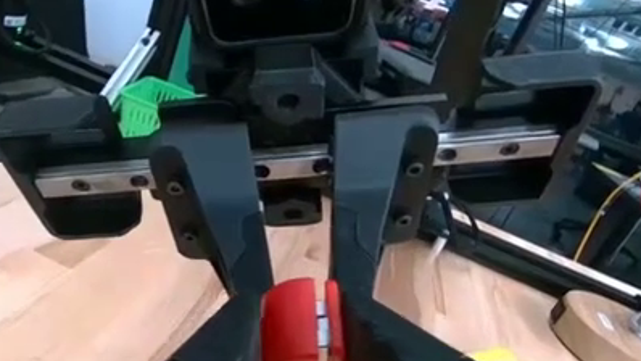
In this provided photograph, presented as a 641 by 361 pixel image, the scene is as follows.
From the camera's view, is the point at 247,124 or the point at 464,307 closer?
the point at 247,124

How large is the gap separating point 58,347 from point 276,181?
18.0 cm

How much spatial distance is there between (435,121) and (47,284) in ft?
0.879

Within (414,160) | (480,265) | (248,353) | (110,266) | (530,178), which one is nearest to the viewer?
(248,353)

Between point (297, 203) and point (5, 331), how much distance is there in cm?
19.4

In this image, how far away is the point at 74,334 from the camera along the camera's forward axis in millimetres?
283

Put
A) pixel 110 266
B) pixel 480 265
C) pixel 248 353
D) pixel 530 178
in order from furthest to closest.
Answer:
pixel 480 265
pixel 110 266
pixel 530 178
pixel 248 353

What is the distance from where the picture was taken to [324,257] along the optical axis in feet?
1.678

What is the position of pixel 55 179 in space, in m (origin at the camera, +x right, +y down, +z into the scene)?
(-0.089, -0.001, 0.166)

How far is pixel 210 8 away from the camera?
0.524 ft

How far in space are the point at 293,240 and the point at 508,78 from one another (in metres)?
0.368

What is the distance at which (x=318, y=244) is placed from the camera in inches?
20.96

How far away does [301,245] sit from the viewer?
514mm

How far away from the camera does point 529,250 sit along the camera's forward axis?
72.5 centimetres

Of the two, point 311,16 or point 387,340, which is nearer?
point 387,340

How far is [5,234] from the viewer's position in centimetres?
33.9

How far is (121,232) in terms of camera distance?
195mm

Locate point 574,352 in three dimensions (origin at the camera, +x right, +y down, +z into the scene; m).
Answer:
(0.247, 0.169, 0.531)

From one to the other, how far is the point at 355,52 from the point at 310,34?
0.015m

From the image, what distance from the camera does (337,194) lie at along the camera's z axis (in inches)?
5.92

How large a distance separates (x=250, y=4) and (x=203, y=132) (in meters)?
0.042

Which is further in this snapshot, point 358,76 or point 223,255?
point 358,76

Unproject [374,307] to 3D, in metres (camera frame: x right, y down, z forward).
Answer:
(0.010, 0.023, 0.097)
